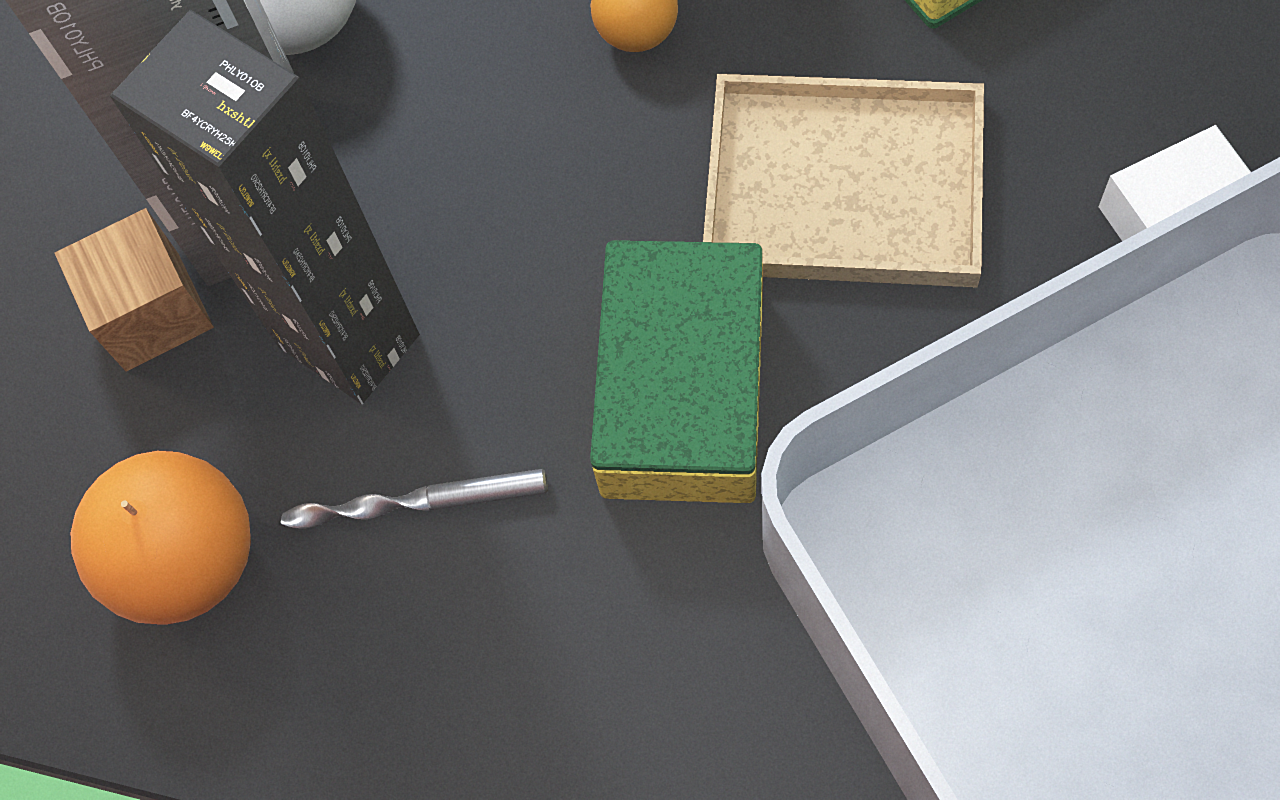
which of the box located at (270, 200) and the tray located at (850, 177) does the camera see from farther away

tray

Please determine whether the sponge located at (678, 372) is closer to the camera than the surface at (139, 95). Return a boolean.

False

Check which of the surface at (1161, 350) and the surface at (29, 42) is farther from the camera.

surface at (29, 42)

